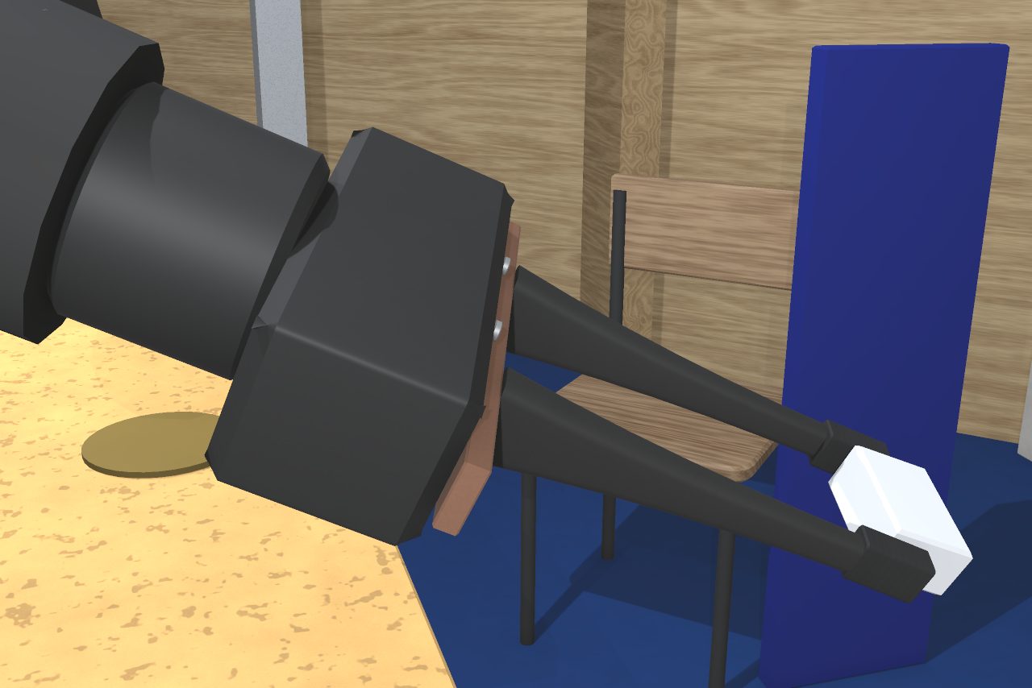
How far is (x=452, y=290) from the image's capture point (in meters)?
0.260

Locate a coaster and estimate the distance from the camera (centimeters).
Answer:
(151, 445), 73.0 centimeters

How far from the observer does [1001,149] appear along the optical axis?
2.949m

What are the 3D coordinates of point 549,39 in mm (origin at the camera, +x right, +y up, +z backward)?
(102, 929, -3470)

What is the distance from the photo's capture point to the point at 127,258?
0.805 ft

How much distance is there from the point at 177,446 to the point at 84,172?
1.680ft

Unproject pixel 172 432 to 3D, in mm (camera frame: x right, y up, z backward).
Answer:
(-227, -58, -751)

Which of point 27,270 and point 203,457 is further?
point 203,457

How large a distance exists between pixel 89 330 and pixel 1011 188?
8.598ft

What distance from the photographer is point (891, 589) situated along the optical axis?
0.926 ft

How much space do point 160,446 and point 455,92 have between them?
307.7 centimetres

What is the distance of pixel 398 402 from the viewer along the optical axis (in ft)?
0.742

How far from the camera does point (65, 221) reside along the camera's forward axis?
244 millimetres

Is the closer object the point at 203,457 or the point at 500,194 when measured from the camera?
the point at 500,194

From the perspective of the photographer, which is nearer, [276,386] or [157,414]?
[276,386]

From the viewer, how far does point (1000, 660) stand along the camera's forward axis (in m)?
2.149

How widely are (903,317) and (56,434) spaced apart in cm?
147.3

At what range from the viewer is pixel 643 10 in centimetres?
312.4
